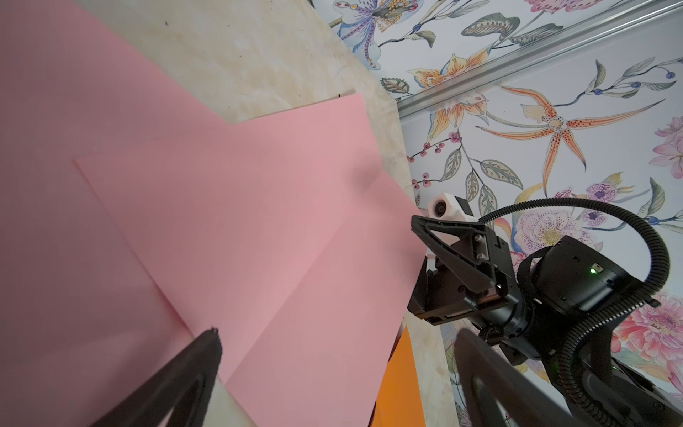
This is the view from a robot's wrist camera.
<question>The surface at [485, 63] — depth? A rough figure will do.</question>
<answer>48 centimetres</answer>
<question>Estimate the distance from the camera to the surface at [69, 249]. A rough figure will do.</question>
<answer>8 centimetres</answer>
<question>I'm wondering how far the surface at [61, 315] is from the surface at [485, 63]. A rough figure will do.</question>
<answer>63 centimetres</answer>
<question>How far do you reckon the surface at [355, 257] is from the surface at [69, 249]? A rough figure will do.</question>
<answer>19 centimetres</answer>
